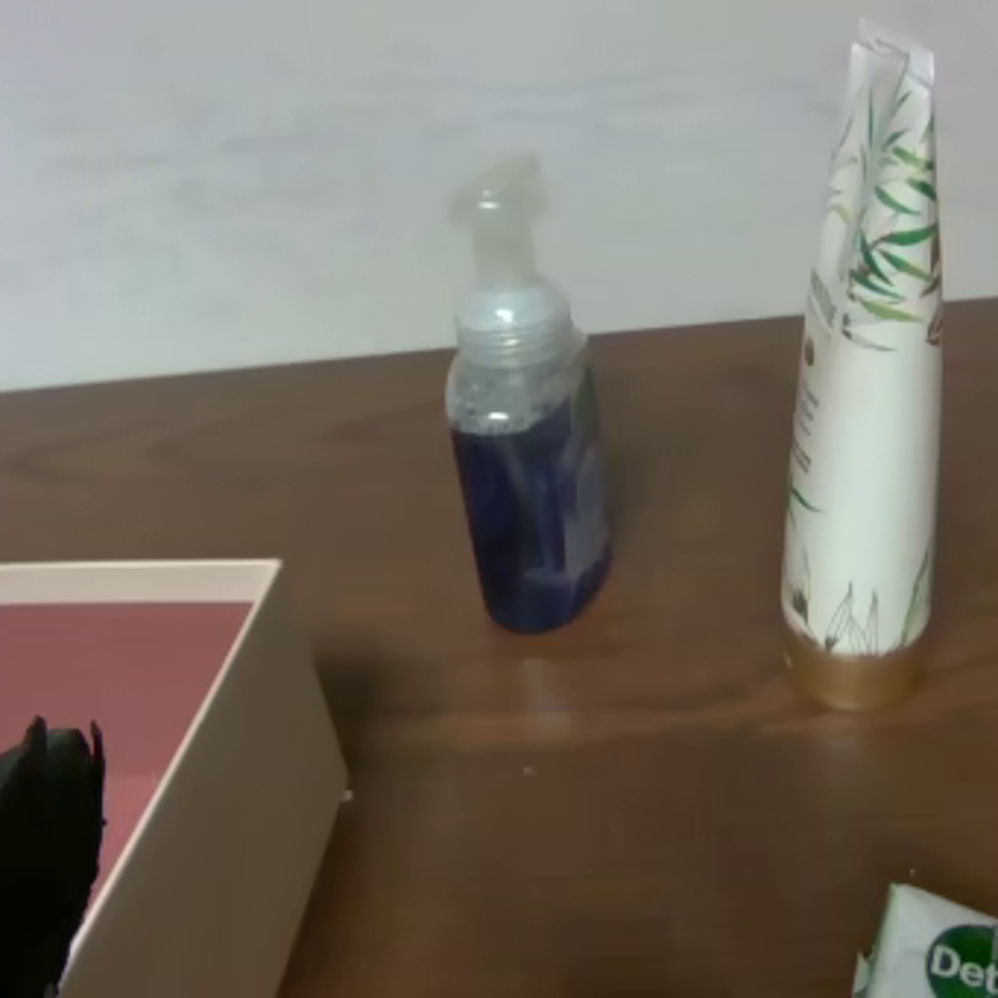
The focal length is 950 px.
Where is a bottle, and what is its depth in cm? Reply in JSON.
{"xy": [522, 396], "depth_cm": 32.6}
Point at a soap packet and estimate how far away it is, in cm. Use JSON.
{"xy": [952, 952], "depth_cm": 21.6}
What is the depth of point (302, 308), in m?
0.587
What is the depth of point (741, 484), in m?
0.446
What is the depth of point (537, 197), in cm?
55.0
